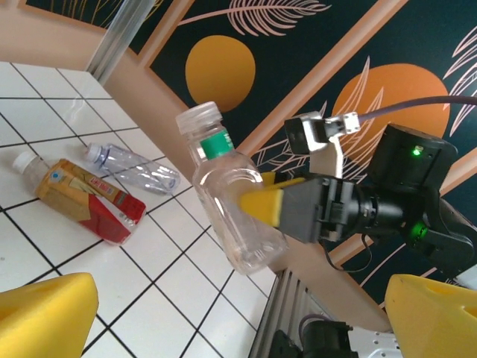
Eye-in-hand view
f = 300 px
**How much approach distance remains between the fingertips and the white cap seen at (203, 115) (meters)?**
Roughly 0.195 meters.

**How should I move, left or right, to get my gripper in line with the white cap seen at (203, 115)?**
Left.

